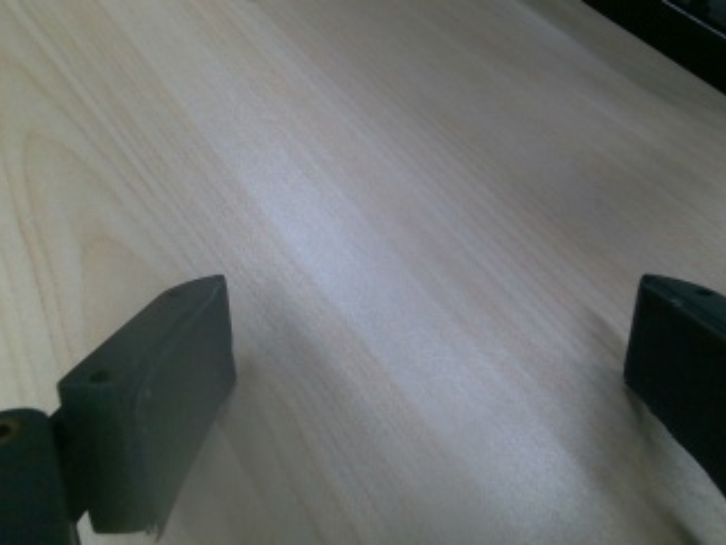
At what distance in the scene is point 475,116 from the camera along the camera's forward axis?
0.135m

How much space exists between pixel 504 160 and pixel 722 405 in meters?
0.079

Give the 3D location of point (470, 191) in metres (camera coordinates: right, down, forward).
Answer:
(0.027, -0.020, 0.123)

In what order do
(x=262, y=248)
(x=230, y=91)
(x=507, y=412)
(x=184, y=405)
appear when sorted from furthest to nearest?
(x=230, y=91), (x=262, y=248), (x=507, y=412), (x=184, y=405)

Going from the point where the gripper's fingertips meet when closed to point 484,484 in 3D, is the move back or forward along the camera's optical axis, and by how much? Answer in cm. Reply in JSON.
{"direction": "back", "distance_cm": 2.1}

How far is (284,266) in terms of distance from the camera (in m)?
0.115

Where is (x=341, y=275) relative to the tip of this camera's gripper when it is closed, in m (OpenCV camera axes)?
(-0.019, -0.006, 0.002)

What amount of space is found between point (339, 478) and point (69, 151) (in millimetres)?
113

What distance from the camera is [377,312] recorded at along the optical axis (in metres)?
0.109

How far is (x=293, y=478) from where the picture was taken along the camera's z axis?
0.306 ft

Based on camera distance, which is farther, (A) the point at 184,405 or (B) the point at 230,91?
(B) the point at 230,91

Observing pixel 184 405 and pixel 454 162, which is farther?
pixel 454 162

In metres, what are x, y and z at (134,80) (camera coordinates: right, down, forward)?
(-0.068, -0.057, 0.149)

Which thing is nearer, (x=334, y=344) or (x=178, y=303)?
(x=178, y=303)

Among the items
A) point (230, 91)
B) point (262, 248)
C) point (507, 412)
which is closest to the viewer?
point (507, 412)

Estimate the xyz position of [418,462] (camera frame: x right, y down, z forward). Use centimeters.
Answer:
(1.1, 3.6, 9.3)

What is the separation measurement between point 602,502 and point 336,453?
50mm

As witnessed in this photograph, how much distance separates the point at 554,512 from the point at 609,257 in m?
0.057

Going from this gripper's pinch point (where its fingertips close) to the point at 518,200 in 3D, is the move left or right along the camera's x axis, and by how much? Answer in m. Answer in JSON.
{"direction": "right", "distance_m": 0.025}

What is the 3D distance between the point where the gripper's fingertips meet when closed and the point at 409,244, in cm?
1.4

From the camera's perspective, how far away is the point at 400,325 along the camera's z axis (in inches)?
4.20

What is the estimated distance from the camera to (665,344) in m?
0.076

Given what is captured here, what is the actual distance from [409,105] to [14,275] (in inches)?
4.24

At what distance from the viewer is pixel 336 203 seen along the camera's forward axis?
0.405ft

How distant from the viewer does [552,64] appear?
0.471ft

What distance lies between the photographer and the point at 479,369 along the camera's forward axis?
101mm

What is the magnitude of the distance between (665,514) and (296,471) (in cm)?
6.8
